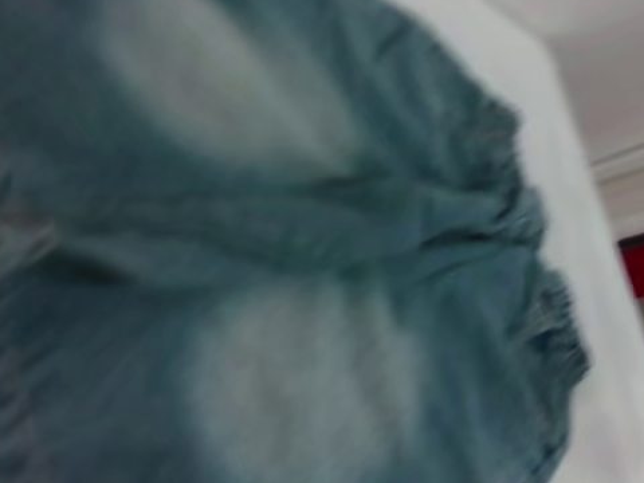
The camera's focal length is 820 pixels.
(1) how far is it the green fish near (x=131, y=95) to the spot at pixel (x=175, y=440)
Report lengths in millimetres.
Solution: The camera can't see the green fish from here.
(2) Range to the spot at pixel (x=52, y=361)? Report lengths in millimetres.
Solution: 235 millimetres.
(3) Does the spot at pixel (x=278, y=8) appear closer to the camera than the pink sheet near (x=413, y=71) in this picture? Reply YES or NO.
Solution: There isn't a pink sheet in this view.
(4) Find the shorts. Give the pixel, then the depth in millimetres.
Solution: (x=259, y=248), 294 millimetres
